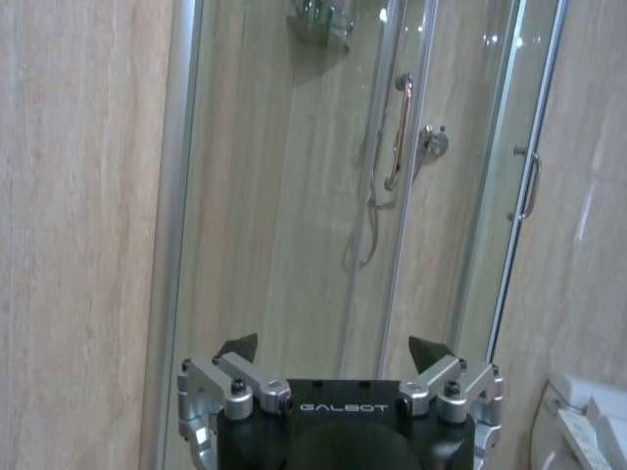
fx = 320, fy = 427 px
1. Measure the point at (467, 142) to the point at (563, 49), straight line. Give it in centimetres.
41.6 centimetres.
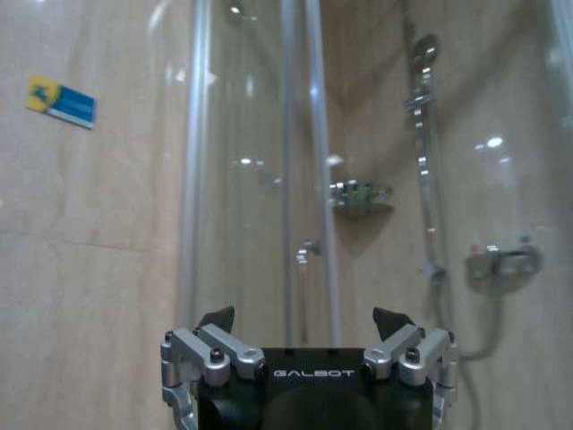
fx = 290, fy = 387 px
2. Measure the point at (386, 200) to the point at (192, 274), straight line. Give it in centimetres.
89.1 centimetres.
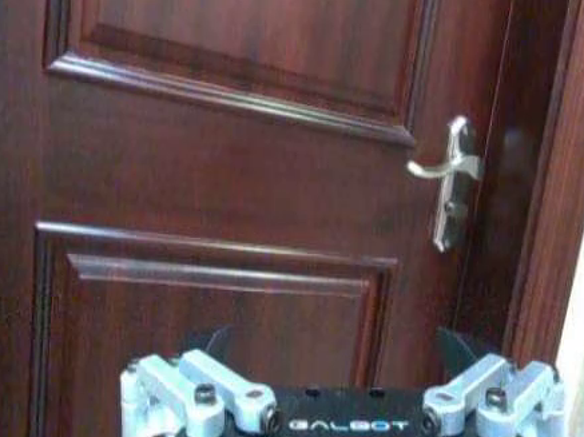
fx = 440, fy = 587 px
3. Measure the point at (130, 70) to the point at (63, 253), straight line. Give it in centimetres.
17.7 centimetres.
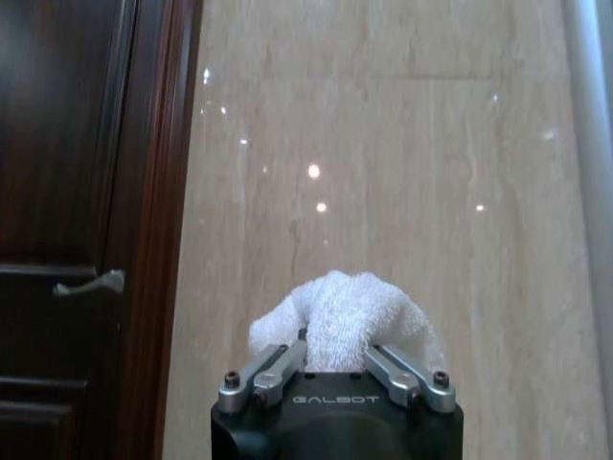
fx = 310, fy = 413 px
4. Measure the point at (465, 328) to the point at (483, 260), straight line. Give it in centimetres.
9.3 centimetres.
